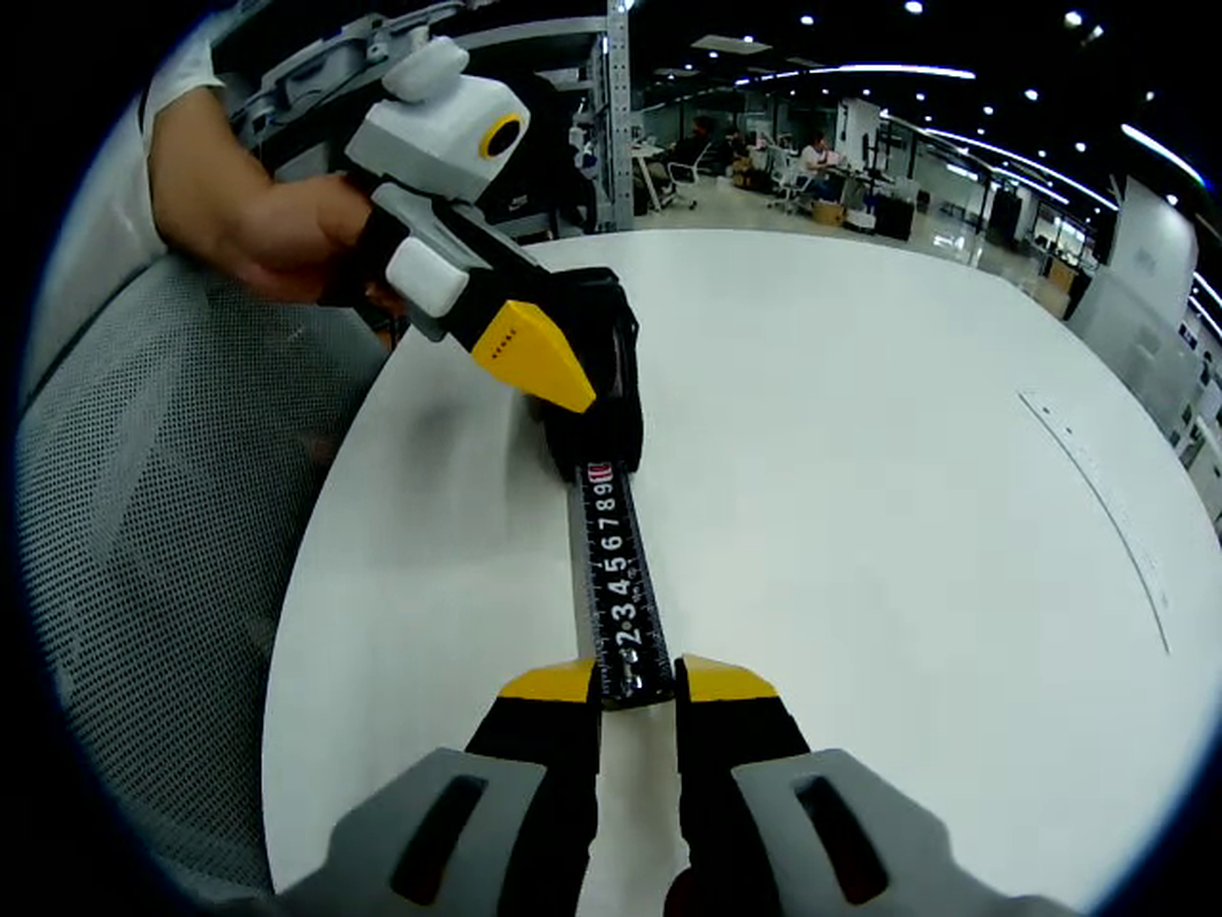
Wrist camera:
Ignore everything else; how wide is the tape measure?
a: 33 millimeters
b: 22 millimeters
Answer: b: 22 millimeters
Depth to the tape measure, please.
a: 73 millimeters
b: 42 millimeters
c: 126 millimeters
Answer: c: 126 millimeters
